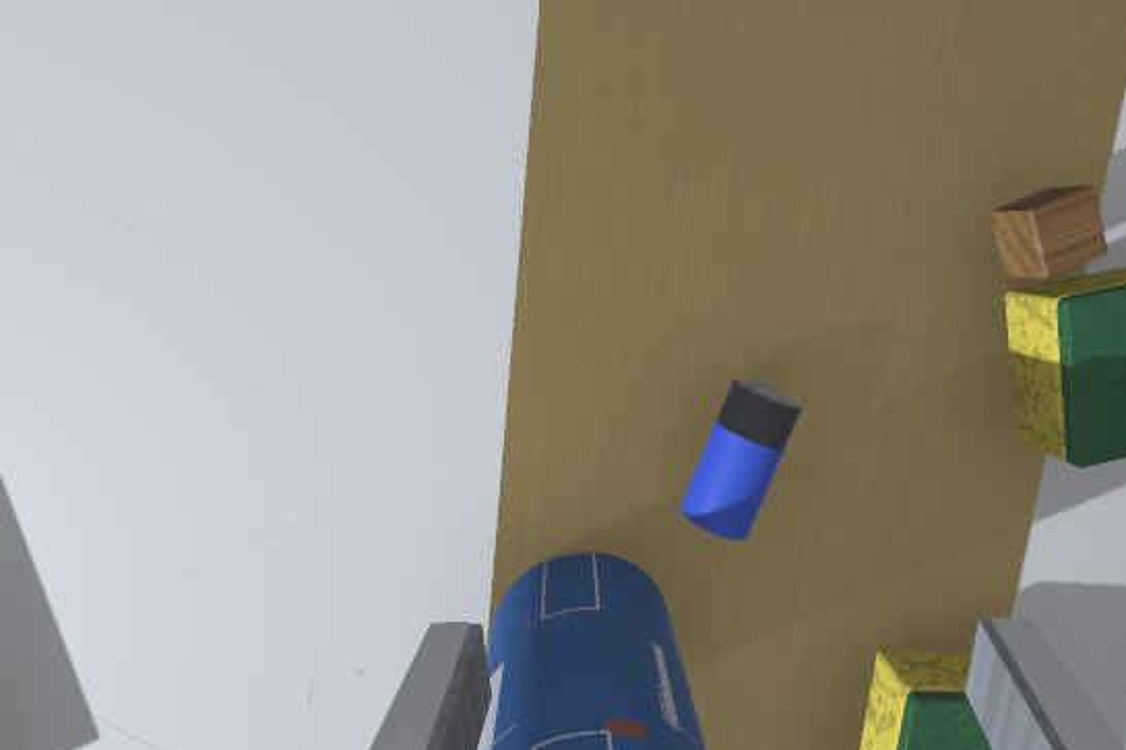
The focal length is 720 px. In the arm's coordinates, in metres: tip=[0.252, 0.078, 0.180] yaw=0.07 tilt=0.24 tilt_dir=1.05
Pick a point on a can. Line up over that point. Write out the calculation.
Can: at (589, 726)
Going straight down, the gripper lands at: (647, 443)
Error right in the image ≈ -0.026 m
Error up in the image ≈ -0.038 m
Image right, in the arm's axes = (cos(yaw), sin(yaw)) = (cos(0.07), sin(0.07)) = (0.998, 0.070)
Image up, in the arm's axes = (-sin(yaw), cos(yaw)) = (-0.070, 0.998)
Move = error right * image right + error up * image up = -0.026 * (0.998, 0.070) + (-0.038) * (-0.070, 0.998) = (-0.023, -0.040) m
Goal = tip + move = (0.252, 0.078) + (-0.023, -0.040) = (0.229, 0.038) m
Length of the move = sqrt((-0.023)^2 + (-0.040)^2) = 0.046 m
Lined up already (within 0.02 m)? 0.046 >= 0.02, so no
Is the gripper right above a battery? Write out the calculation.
Battery: at (740, 459)
Going straight down, the gripper lands at: (647, 443)
Error right in the image ≈ 0.028 m
Error up in the image ≈ 0.000 m
Image right, in the arm's axes = (cos(yaw), sin(yaw)) = (cos(0.07), sin(0.07)) = (0.998, 0.070)
Image up, in the arm's axes = (-sin(yaw), cos(yaw)) = (-0.070, 0.998)
Move = error right * image right + error up * image up = 0.028 * (0.998, 0.070) + 0.000 * (-0.070, 0.998) = (0.028, 0.002) m
Goal = tip + move = (0.252, 0.078) + (0.028, 0.002) = (0.280, 0.080) m
Length of the move = sqrt(0.028^2 + 0.002^2) = 0.028 m
Lined up (within 0.02 m)? 0.028 >= 0.02, so no
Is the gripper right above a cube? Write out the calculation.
Cube: at (1050, 232)
Going straight down, the gripper lands at: (647, 443)
Error right in the image ≈ 0.133 m
Error up in the image ≈ 0.073 m
Image right, in the arm's axes = (cos(yaw), sin(yaw)) = (cos(0.07), sin(0.07)) = (0.998, 0.070)
Image up, in the arm's axes = (-sin(yaw), cos(yaw)) = (-0.070, 0.998)
Move = error right * image right + error up * image up = 0.133 * (0.998, 0.070) + 0.073 * (-0.070, 0.998) = (0.128, 0.082) m
Goal = tip + move = (0.252, 0.078) + (0.128, 0.082) = (0.380, 0.160) m
Length of the move = sqrt(0.128^2 + 0.082^2) = 0.152 m
Lined up (within 0.02 m)? 0.152 >= 0.02, so no
